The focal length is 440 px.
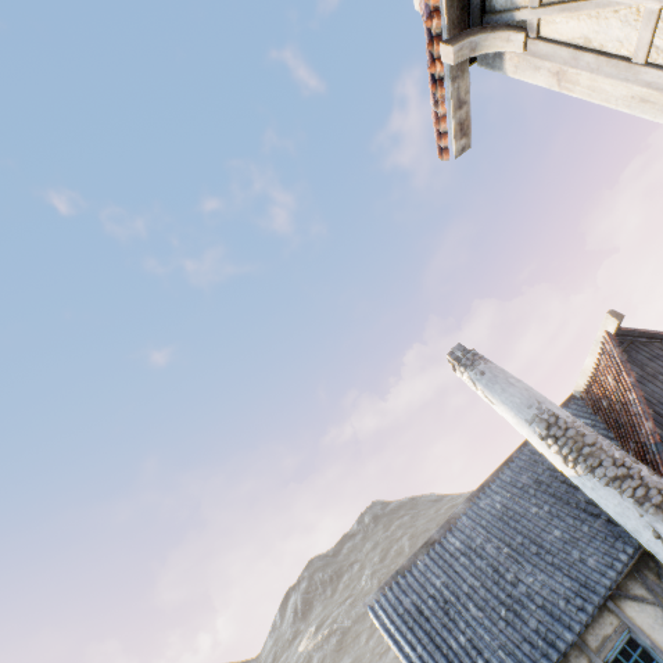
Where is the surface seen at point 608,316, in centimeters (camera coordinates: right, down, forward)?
(609, -32, 913)

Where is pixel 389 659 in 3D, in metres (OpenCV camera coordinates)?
(7.48, 40.47, 54.95)

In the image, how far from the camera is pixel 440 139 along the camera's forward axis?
14.4 ft

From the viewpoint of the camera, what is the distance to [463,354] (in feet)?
32.5

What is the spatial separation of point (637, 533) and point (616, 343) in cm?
386

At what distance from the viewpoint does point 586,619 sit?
7053 mm

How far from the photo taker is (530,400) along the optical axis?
8784 mm

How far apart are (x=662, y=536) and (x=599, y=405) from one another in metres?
4.02

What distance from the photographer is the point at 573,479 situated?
26.7 ft

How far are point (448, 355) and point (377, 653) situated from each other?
64.7 meters

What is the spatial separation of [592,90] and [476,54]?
3.30 ft

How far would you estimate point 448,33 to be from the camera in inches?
141

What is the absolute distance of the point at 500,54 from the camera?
3795 millimetres

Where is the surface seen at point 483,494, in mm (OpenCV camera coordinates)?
(3853, 4070, 10812)

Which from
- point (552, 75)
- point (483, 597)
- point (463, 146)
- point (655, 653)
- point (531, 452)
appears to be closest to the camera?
point (552, 75)

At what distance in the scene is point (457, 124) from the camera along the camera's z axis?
4.26 metres

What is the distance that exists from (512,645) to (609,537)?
2656 mm

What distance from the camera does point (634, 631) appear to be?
717 cm

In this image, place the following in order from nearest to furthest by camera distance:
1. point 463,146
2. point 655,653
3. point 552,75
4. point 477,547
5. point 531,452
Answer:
point 552,75 → point 463,146 → point 655,653 → point 477,547 → point 531,452

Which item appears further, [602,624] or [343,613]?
[343,613]

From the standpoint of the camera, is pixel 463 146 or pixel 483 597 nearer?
pixel 463 146

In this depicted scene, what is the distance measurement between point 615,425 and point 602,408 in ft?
1.92

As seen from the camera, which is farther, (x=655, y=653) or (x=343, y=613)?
(x=343, y=613)
